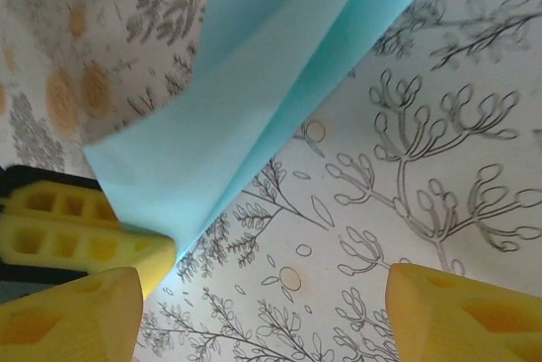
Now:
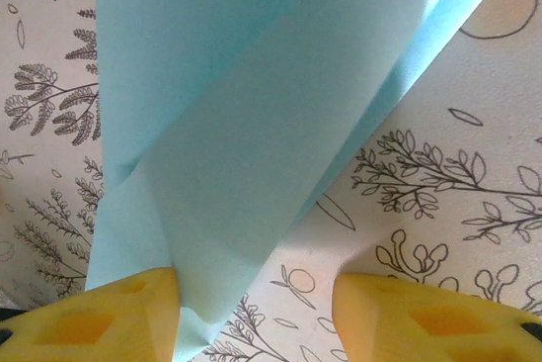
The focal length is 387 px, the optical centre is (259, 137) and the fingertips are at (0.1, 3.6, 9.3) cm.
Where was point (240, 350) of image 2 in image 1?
[265, 210]
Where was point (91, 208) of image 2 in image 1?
[171, 96]
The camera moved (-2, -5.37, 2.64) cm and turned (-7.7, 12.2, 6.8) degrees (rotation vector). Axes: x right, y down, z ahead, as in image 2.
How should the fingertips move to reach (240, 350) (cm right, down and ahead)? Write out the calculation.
In image 1: (265, 210)
Lens distortion: small
Without the rotation = (265, 210) rotated by (7.7, -12.2, -6.8) degrees = (188, 162)
Parallax in y = 162 - 350 = -188 px
Pixels from centre = 162 - 137 = 25 px
Depth = (focal length × move down - pixels from centre × move ahead) / parallax = (387 × (-5.37) - 25 × 2.64) / (-188) = (-2078.19 - 66) / (-188) = -2144.19 / (-188) = 11.4 cm
Right of the camera = (x - centre x) × depth / focal length = (240 - 259) × 11.4 / 387 = -0.6 cm
Down from the camera = (y - centre y) × depth / focal length = (350 - 137) × 11.4 / 387 = 6.3 cm
Offset = (right, down, depth) - fingertips = (-0.6, 6.3, 11.4) - (0.1, 3.6, 9.3) = (-0.7, 2.7, 2.1) cm
Would closing now pinch that exact spot? no
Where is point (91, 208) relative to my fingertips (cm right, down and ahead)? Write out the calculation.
In image 1: (171, 96)
Lens distortion: small
Without the rotation = (171, 96) rotated by (7.7, -12.2, -6.8) degrees = (67, 54)
Parallax in y = 54 - 208 = -154 px
Pixels from centre = 54 - 137 = -83 px
Depth = (focal length × move down - pixels from centre × move ahead) / parallax = (387 × (-5.37) - (-83) × 2.64) / (-154) = (-2078.19 - (-219.12)) / (-154) = -1859.07 / (-154) = 12.1 cm
Right of the camera = (x - centre x) × depth / focal length = (91 - 259) × 12.1 / 387 = -5.3 cm
Down from the camera = (y - centre y) × depth / focal length = (208 - 137) × 12.1 / 387 = 2.2 cm
Offset = (right, down, depth) - fingertips = (-5.3, 2.2, 12.1) - (0.1, 3.6, 9.3) = (-5.4, -1.4, 2.8) cm
Would closing now pinch that exact spot? no
